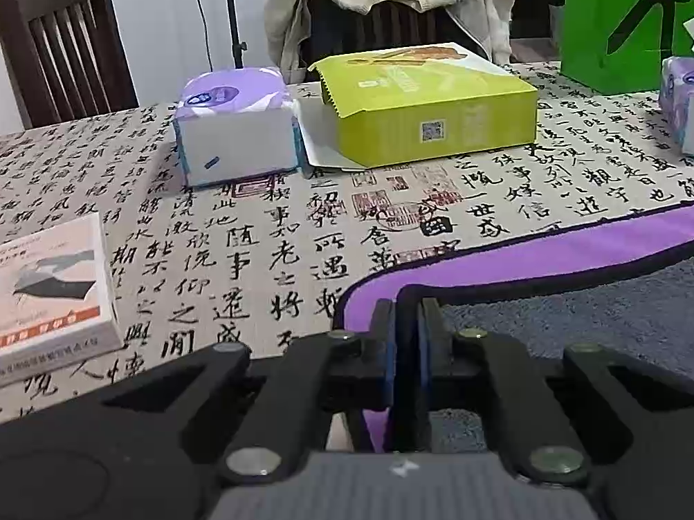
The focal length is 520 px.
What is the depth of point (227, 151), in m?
0.398
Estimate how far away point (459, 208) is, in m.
0.365
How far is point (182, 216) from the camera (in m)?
0.369
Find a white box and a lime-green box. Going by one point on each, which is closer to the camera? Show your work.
White box: at (46, 289), depth ≈ 24.8 cm
Lime-green box: at (403, 104), depth ≈ 41.0 cm
Comparison: 24.8 < 41.0
Closer: white box
